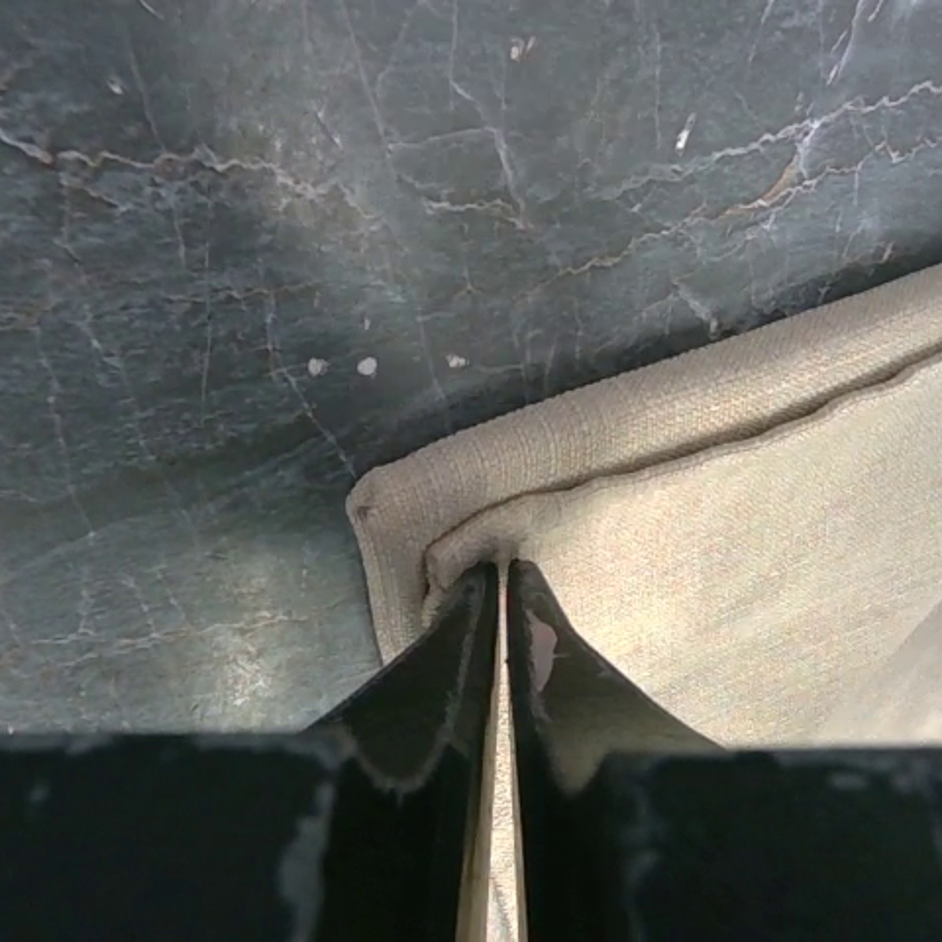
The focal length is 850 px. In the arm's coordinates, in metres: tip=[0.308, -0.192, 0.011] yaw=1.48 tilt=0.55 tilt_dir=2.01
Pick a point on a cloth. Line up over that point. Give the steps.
Cloth: pixel (817, 509)
Going straight down, the gripper lands at: (487, 564)
Gap right in the picture ≈ 0.076 m
Gap up in the picture ≈ -0.011 m, ignoring height (the point only appears above the landing spot because of the viewpoint)
Picture right, in the arm's axes = (cos(yaw), sin(yaw)) = (cos(1.48), sin(1.48)) = (0.091, 0.996)
Picture up, in the arm's axes = (-sin(yaw), cos(yaw)) = (-0.996, 0.091)
Move = gap right × picture right + gap up × picture up = 0.076 × (0.091, 0.996) + (-0.011) × (-0.996, 0.091) = (0.018, 0.075) m
Goal = tip + move = (0.308, -0.192) + (0.018, 0.075) = (0.326, -0.117) m
Length of the move = √(0.018² + 0.075²) = 0.077 m
Already lined up (within 0.02 m)? 0.077 ≥ 0.02, so no
